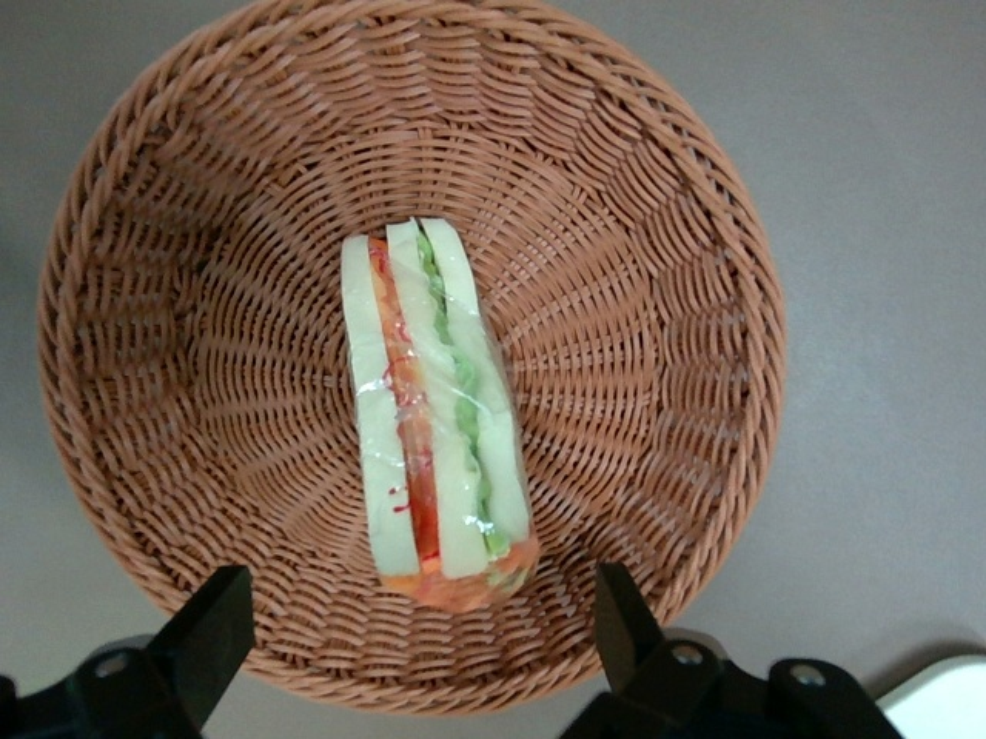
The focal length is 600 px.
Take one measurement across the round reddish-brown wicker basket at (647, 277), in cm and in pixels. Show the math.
Real size ≈ 28.9 cm
Edge pixels: (40, 357), (784, 357)
Size in the image = 784 - 40 = 744 px
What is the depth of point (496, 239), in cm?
25.9
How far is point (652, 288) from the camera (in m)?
0.261
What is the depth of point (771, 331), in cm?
22.1
